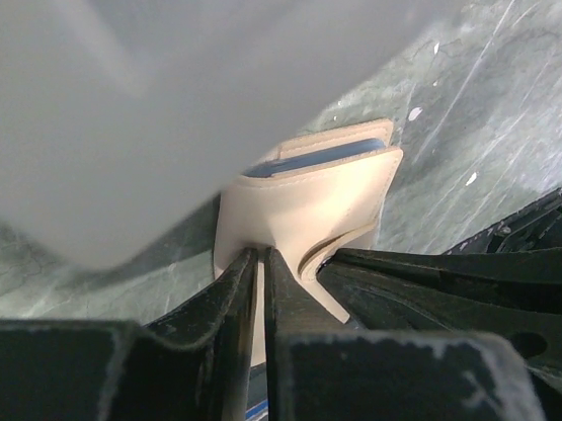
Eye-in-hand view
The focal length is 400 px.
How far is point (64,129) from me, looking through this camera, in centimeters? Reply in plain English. Point (64,129) is at a depth of 9.5 cm.
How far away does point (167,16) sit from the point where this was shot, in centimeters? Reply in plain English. The distance between the lens and point (167,16) is 9.4 cm.
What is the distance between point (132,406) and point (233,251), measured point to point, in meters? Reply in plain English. Point (233,251) lies at a distance from point (132,406) of about 0.110 m.
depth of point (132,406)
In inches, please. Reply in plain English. Looking through the camera, point (132,406) is about 1.3 in away.
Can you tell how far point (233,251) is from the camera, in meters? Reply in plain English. Seen from the camera, point (233,251) lies at a depth of 0.144 m.
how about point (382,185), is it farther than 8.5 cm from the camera yes
